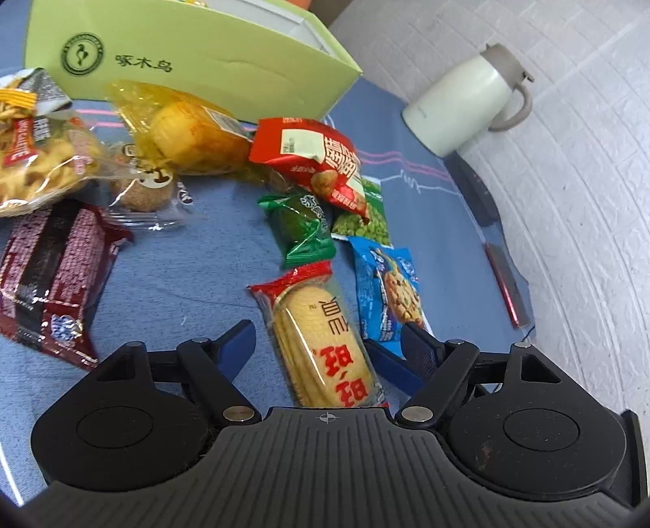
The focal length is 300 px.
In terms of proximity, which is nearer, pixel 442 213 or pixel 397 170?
pixel 397 170

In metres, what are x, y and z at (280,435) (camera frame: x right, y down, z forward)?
(-0.010, 0.037, 0.054)

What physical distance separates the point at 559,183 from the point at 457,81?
273 millimetres

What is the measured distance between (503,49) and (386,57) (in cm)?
43.3

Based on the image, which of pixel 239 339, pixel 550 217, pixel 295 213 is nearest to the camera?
pixel 239 339

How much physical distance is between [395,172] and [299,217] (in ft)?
0.75

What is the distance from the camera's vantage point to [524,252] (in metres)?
0.51

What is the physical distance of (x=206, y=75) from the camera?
18.9 centimetres

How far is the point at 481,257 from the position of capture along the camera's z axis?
0.44 metres

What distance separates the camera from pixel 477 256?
17.20 inches

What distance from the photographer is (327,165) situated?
7.90 inches

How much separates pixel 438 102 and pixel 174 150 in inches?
19.83

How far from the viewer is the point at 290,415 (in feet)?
0.20

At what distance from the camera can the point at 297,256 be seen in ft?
0.63

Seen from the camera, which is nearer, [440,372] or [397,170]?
[440,372]

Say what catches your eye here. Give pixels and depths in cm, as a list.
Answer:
- green box (195, 61): 17.4 cm
- blue-clothed table (183, 264): 15.7 cm
- long biscuit packet (325, 358): 15.8 cm

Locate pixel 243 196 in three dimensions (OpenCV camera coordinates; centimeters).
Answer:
(-6.3, -4.1, 21.0)

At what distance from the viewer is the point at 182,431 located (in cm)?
5.1
